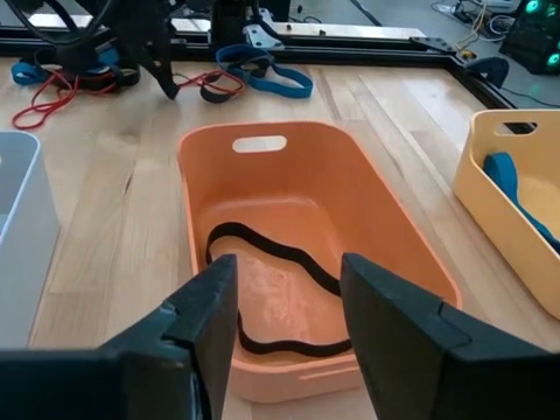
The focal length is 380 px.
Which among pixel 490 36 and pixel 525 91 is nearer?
pixel 525 91

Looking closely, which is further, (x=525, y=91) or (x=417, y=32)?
(x=525, y=91)

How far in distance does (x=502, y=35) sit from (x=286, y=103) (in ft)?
12.480

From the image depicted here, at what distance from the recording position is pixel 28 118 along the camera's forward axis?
1.372 feet

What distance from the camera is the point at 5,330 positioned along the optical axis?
0.200 meters

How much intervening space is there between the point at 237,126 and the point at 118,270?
5.86 inches

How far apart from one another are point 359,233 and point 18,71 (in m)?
0.465

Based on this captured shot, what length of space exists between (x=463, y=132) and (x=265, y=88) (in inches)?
10.47

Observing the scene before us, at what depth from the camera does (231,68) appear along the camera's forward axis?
54.1 cm

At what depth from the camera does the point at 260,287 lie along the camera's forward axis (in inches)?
11.41

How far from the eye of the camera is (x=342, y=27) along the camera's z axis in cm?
73.1

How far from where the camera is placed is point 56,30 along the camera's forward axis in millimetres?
554

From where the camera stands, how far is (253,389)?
20.3 centimetres

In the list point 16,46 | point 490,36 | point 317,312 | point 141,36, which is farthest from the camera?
point 490,36

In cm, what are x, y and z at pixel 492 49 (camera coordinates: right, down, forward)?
(173.9, -131.8, 323.4)

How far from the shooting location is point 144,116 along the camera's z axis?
44.8 centimetres

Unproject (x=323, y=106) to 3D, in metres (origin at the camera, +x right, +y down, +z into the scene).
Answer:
(0.057, -0.139, 0.515)

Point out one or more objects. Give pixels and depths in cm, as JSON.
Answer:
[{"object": "red-orange basket", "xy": [391, 233], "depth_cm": 26.7}]
